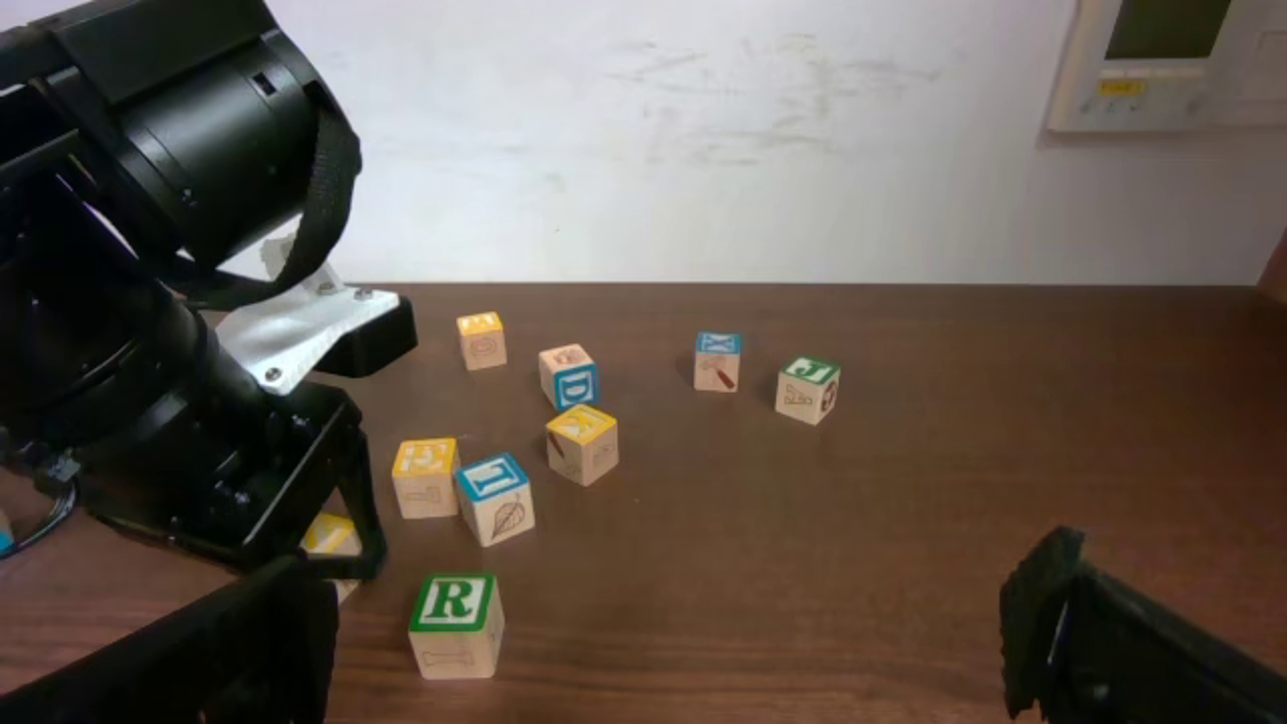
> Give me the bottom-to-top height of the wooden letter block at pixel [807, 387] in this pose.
3 centimeters
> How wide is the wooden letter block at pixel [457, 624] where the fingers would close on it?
4 centimeters
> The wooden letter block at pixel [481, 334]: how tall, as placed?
3 centimeters
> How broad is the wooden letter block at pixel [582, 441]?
4 centimeters
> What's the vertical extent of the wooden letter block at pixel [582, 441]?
3 centimeters
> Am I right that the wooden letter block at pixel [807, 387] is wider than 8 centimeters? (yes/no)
no
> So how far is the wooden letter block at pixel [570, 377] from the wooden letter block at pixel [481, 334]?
9 centimeters
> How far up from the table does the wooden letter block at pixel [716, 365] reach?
3 centimeters
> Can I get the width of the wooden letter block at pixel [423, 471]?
3 centimeters
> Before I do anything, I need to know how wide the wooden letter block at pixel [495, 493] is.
3 centimeters
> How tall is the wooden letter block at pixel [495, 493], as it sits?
3 centimeters
